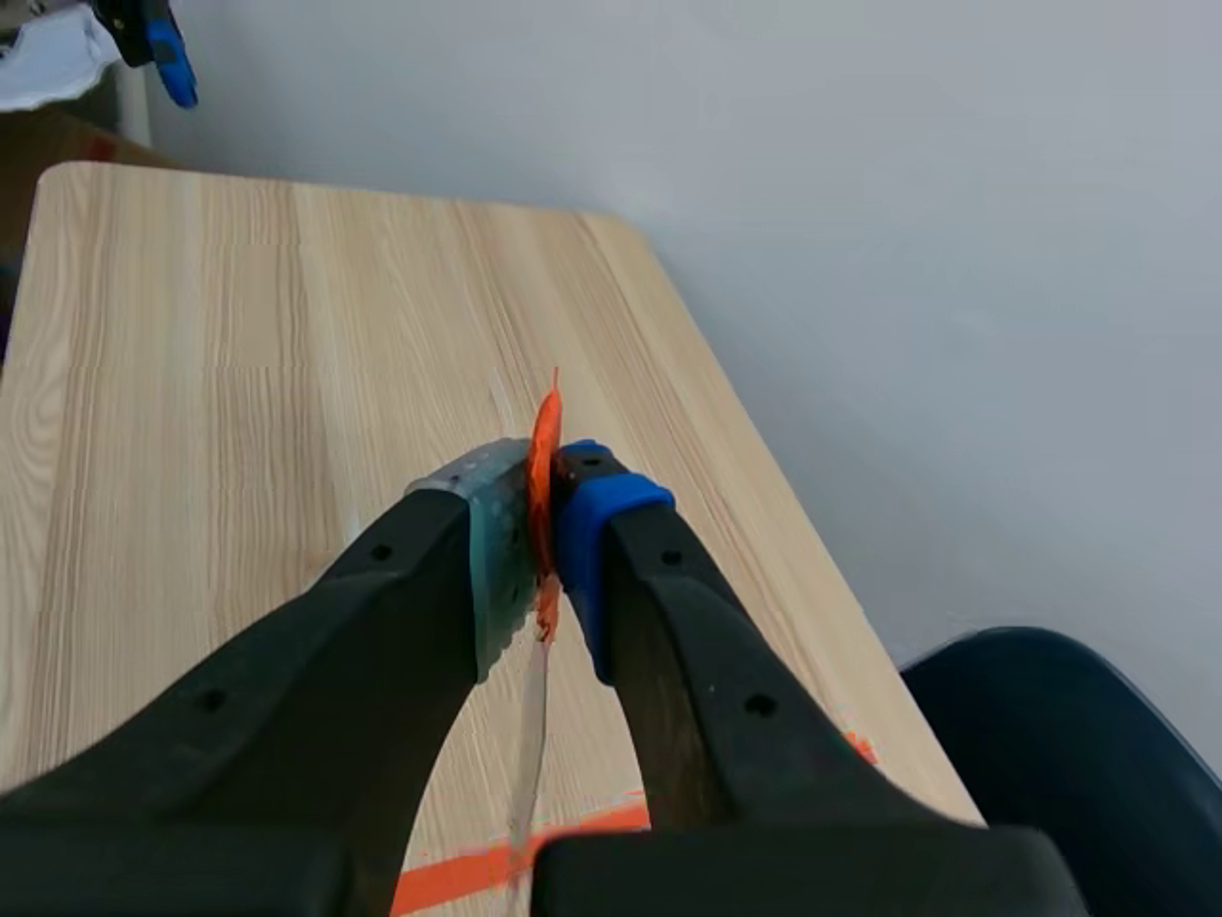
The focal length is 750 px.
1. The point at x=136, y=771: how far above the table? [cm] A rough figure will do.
39 centimetres
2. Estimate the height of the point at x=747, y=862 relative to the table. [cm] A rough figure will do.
41 centimetres
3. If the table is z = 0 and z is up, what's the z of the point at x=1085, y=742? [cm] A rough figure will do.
4 centimetres
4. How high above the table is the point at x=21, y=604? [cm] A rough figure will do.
0 centimetres
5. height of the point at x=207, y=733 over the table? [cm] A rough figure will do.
39 centimetres
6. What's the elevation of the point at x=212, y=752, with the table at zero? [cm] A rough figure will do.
39 centimetres
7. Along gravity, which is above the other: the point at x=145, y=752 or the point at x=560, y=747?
The point at x=145, y=752
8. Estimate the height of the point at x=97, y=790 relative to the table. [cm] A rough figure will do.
39 centimetres
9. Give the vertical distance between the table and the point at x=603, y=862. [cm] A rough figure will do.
41 centimetres
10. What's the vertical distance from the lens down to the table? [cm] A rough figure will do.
46 centimetres
